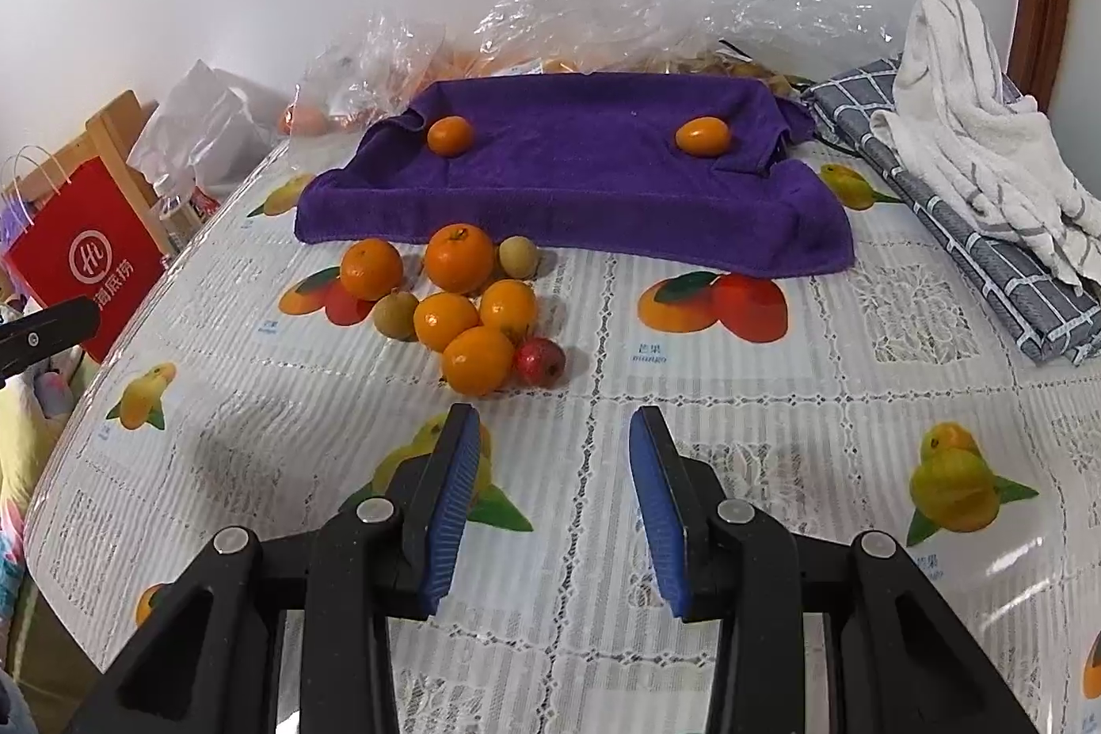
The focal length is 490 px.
farther from viewpoint the small oval orange fruit at x=374, y=265 vs the purple towel at x=576, y=161: The purple towel
the small red fruit at x=541, y=362 grasp width: 2.4cm
est. distance the small oval orange fruit at x=374, y=265 to the white towel at x=954, y=150: 40.7cm
